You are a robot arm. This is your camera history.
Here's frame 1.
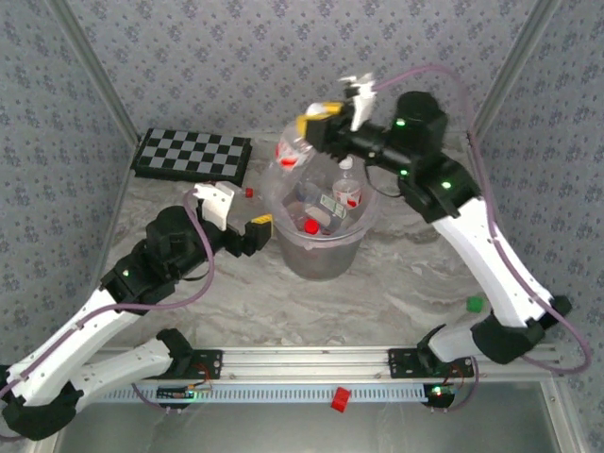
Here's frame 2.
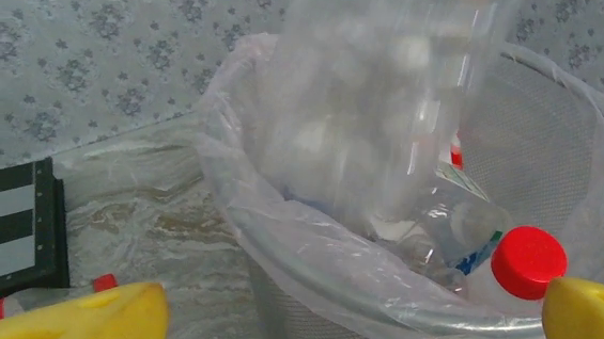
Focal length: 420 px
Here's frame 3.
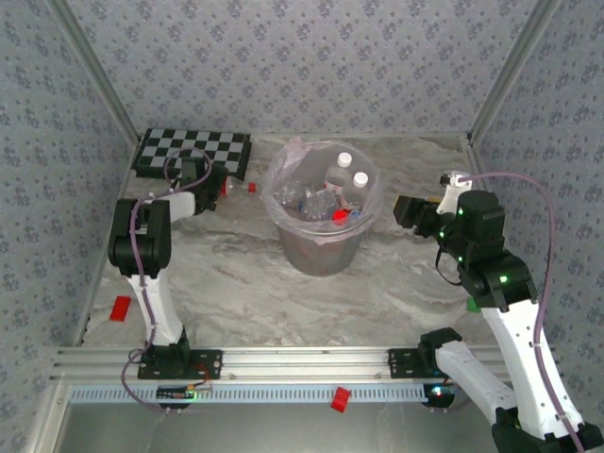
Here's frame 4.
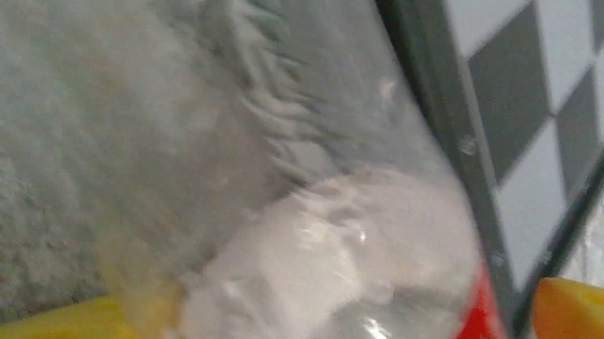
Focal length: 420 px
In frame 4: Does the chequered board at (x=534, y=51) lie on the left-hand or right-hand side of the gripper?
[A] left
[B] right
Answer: [B] right
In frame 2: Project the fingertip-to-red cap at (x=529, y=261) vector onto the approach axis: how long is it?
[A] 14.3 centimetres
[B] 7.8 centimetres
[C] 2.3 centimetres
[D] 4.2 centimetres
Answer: [B] 7.8 centimetres
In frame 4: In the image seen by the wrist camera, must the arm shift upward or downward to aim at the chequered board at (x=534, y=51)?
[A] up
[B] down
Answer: [A] up
